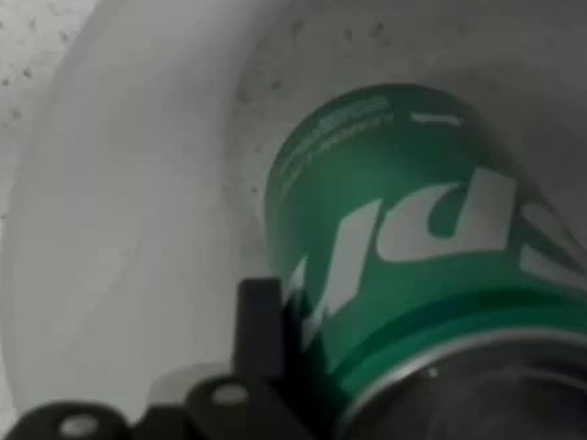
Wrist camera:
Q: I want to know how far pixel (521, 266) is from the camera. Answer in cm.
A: 14.2 cm
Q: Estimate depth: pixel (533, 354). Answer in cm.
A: 13.1 cm
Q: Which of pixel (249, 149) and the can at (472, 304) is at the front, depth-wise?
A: the can at (472, 304)
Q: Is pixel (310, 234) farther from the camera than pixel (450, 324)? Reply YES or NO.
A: YES
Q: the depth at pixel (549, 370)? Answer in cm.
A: 13.3 cm
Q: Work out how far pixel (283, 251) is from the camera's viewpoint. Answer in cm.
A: 17.9 cm
